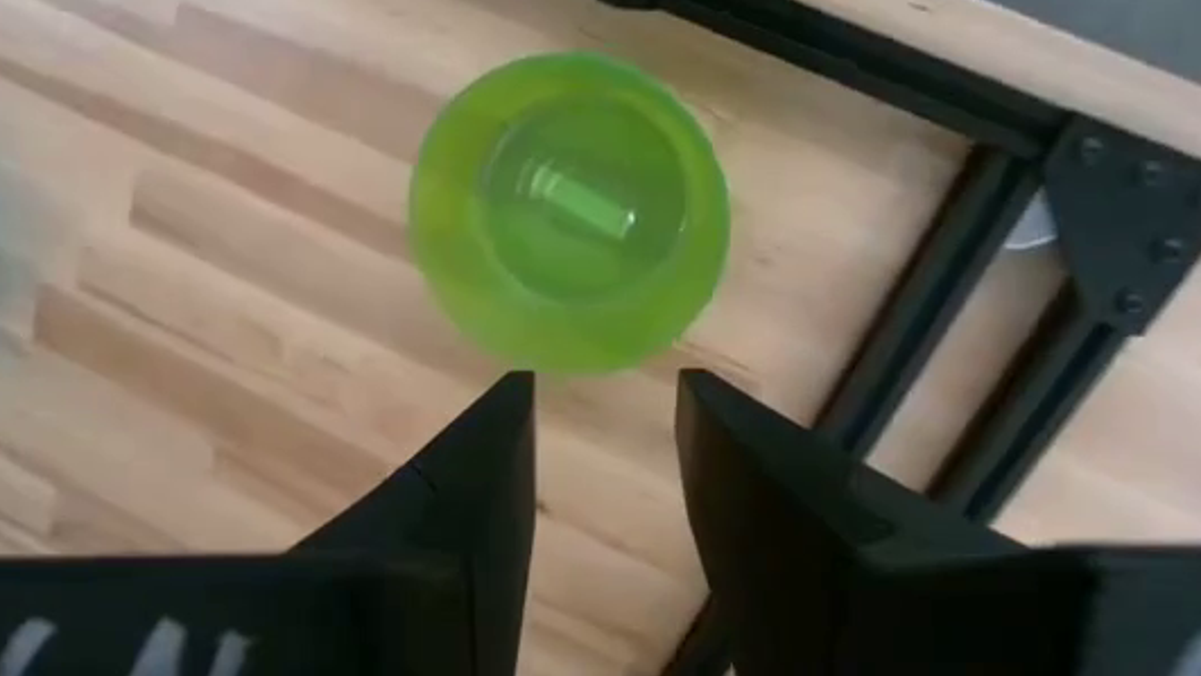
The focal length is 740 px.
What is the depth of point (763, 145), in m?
0.293
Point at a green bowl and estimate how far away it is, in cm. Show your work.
Position in the image: (568, 238)
Edges: (408, 212), (729, 212)
Apparent size = 729 - 408 = 321 px
Physical size ~ 13.6 cm
Distance = focal length * physical size / apparent size = 740 * 13.6 / 321 = 31.4 cm
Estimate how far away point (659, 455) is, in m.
0.351
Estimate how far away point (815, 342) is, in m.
0.311
